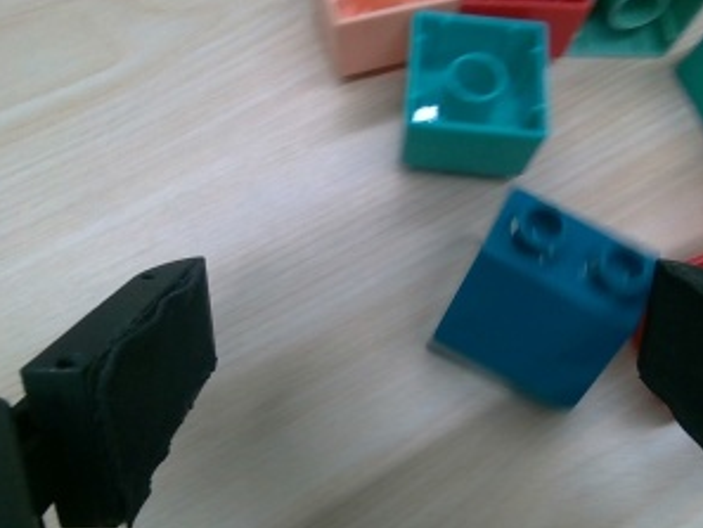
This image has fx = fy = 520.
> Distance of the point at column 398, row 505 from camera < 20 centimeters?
Yes
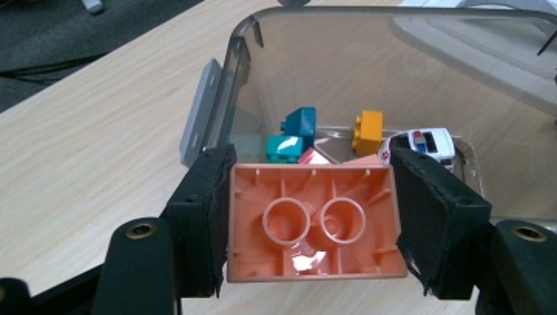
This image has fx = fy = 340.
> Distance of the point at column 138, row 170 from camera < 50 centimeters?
Yes
